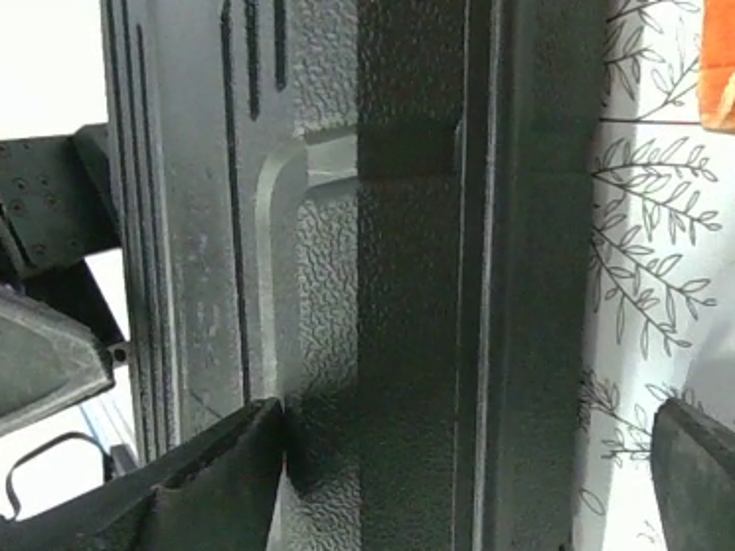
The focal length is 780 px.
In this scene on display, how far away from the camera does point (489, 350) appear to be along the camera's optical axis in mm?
135

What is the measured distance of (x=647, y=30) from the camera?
144 millimetres

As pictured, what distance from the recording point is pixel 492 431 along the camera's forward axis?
13.8 centimetres

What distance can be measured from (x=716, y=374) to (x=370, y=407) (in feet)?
0.213

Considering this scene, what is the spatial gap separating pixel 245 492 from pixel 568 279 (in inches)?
2.78

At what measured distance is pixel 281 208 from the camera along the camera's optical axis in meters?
0.137

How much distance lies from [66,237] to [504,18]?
0.233 m

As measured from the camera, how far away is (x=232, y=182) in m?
0.156

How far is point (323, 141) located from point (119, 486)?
58 millimetres

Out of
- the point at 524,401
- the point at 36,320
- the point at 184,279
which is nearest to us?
the point at 524,401

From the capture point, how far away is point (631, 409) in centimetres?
15.6

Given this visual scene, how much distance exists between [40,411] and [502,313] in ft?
0.483

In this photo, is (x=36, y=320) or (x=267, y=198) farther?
(x=36, y=320)

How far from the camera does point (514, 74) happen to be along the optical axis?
12.5cm

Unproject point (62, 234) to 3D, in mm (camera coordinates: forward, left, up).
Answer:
(310, 114, 15)

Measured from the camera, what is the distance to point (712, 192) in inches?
5.28

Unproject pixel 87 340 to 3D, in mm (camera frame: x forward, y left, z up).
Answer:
(217, 74, -18)

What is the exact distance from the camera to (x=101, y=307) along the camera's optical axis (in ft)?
1.070

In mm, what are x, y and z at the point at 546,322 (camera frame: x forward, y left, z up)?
(144, -34, -9)

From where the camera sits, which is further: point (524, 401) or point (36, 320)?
point (36, 320)

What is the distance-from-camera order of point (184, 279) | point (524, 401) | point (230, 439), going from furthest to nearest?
1. point (184, 279)
2. point (524, 401)
3. point (230, 439)

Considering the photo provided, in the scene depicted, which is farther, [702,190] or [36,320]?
[36,320]

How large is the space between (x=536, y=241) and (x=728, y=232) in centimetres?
3.4
